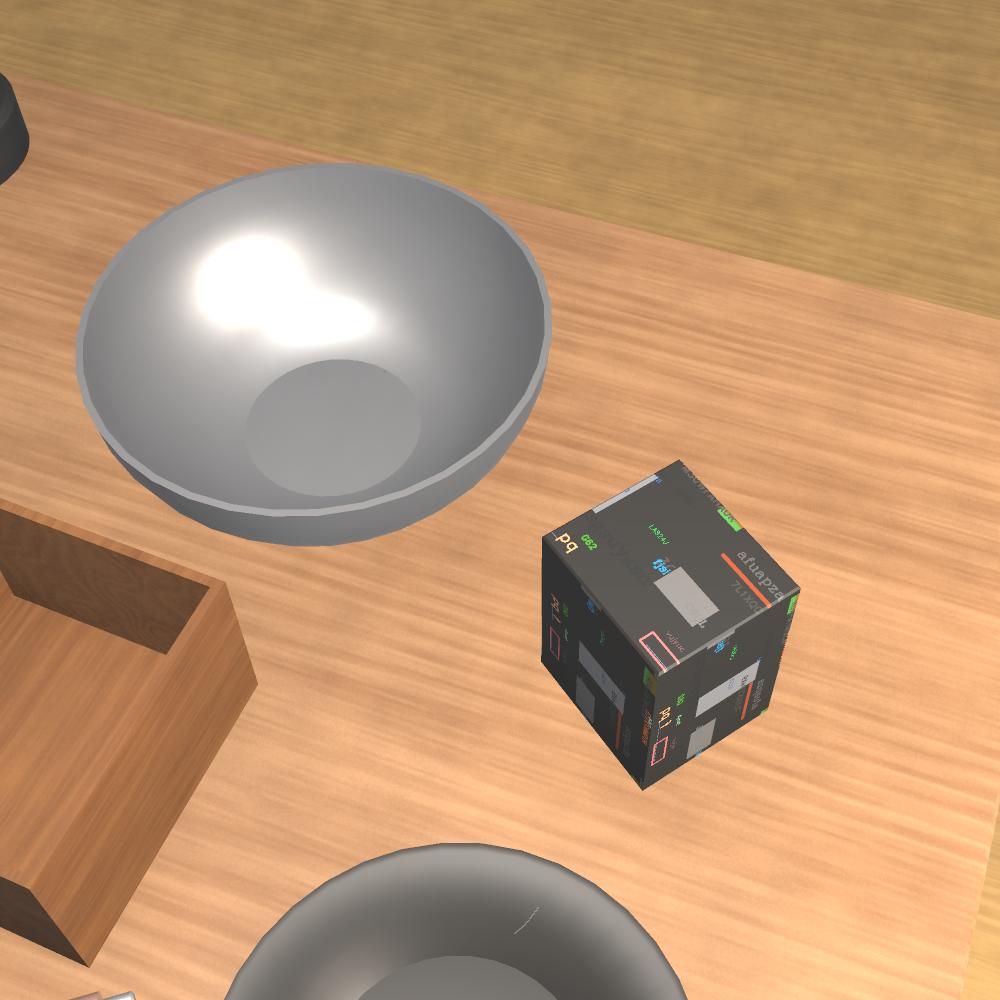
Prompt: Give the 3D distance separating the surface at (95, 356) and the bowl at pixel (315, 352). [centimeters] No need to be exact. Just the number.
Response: 11

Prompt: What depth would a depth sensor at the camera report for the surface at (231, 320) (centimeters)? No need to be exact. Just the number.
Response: 65

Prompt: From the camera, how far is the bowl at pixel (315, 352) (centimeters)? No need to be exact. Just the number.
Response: 66

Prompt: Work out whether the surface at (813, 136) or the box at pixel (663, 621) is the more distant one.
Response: surface at (813, 136)

